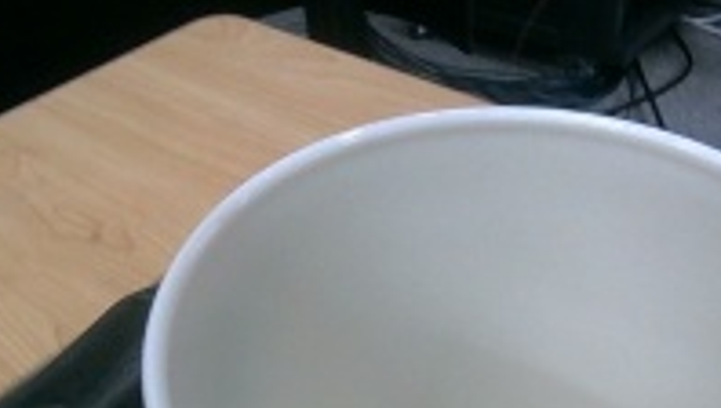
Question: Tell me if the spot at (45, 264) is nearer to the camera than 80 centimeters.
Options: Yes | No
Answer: Yes

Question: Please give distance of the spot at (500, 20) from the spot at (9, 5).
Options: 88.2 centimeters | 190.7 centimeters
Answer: 88.2 centimeters

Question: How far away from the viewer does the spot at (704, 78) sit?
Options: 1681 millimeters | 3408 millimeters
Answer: 1681 millimeters

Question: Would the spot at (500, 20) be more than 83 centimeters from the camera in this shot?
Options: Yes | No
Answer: Yes

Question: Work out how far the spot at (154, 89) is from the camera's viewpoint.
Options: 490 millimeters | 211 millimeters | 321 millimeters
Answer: 490 millimeters

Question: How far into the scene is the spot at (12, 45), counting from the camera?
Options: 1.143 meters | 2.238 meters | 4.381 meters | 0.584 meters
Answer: 1.143 meters

